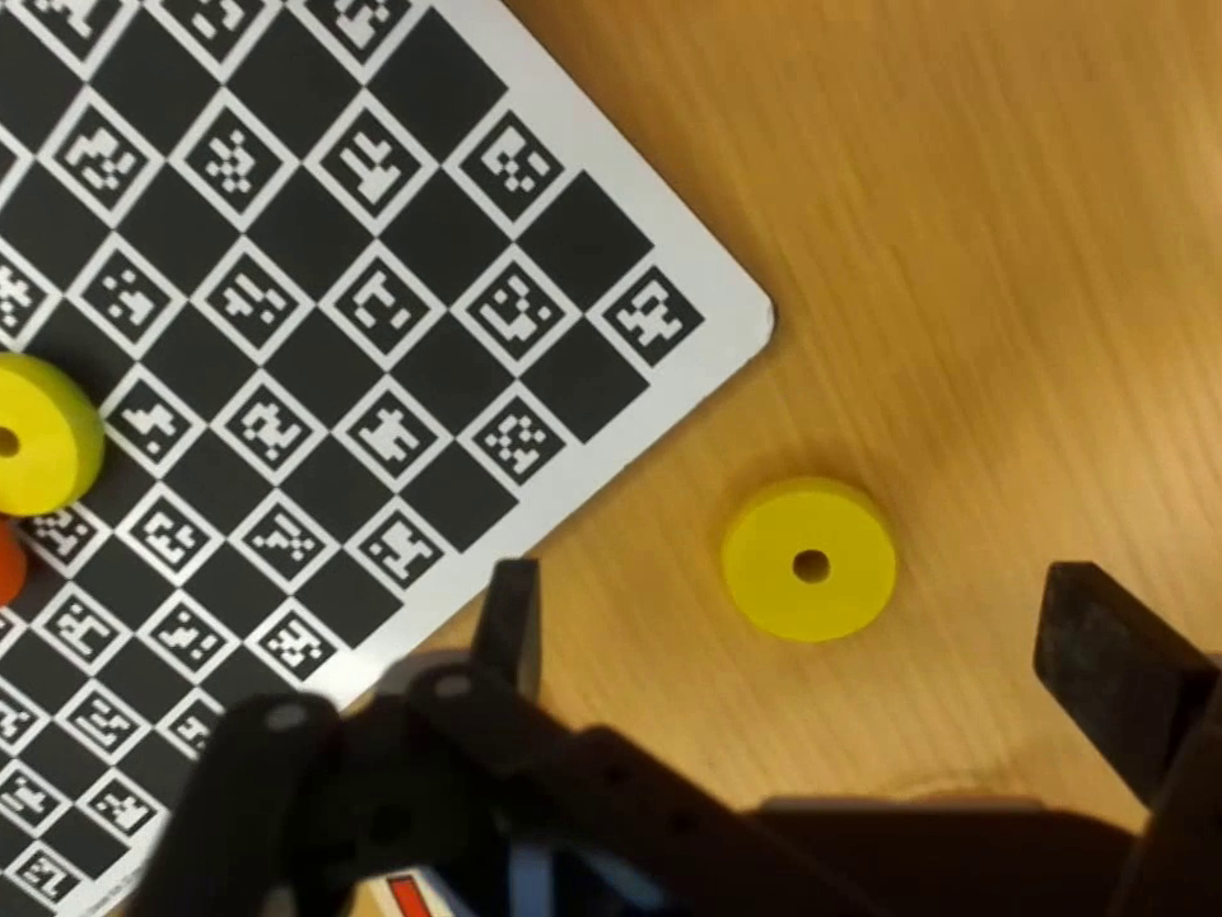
**Question:** In the real world, how wide is the yellow disc at <779, 599>, in meters? Roughly is fine. Digits only.
**Answer:** 0.04

**Question:** Using depth, how far is the yellow disc at <779, 599> from the checkered board at <512, 306>, in meters? Roughly is fine. Digits only.
**Answer:** 0.08

